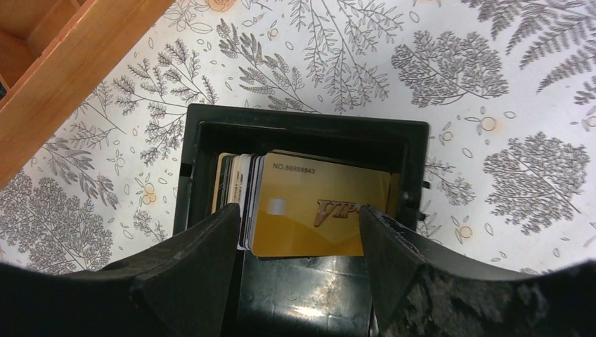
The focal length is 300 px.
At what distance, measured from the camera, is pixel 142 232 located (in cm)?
25.5

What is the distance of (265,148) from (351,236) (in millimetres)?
74

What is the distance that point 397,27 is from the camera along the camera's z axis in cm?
21.0

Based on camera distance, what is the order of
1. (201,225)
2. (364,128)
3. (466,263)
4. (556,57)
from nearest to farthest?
(466,263)
(201,225)
(364,128)
(556,57)

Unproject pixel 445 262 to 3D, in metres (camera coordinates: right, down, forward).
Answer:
(0.036, 0.023, 0.075)

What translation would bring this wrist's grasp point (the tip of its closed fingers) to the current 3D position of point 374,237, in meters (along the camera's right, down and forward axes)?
(0.029, 0.007, -0.033)

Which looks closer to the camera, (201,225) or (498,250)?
(201,225)

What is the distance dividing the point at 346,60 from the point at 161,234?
7.95 inches

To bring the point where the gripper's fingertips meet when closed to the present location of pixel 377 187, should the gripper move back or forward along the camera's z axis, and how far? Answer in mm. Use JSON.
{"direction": "forward", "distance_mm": 36}

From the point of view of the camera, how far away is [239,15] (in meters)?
0.237

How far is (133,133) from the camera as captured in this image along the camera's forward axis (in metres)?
0.258

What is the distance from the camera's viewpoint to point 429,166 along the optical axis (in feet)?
0.670

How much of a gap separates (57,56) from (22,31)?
3.94 inches

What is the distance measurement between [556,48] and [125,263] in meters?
0.253

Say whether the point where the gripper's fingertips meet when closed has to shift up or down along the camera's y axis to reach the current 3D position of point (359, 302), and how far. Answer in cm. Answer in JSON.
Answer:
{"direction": "down", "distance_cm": 7.4}

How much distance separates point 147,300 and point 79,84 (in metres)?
0.268

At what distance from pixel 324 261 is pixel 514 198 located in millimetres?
132

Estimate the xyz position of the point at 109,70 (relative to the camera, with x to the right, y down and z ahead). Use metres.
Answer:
(-0.167, -0.088, 0.262)

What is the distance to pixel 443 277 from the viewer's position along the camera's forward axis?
2.40 inches

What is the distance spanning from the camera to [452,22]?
202mm

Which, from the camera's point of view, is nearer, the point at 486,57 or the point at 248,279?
the point at 486,57

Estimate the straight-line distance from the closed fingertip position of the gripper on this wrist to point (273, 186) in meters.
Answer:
0.020

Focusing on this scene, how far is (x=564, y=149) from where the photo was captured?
7.34 inches

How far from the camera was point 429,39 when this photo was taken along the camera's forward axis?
20.5cm

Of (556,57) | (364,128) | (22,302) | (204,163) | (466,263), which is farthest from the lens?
(556,57)

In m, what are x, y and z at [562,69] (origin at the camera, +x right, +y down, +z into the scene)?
(0.163, -0.064, 0.187)

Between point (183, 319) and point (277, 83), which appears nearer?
point (183, 319)
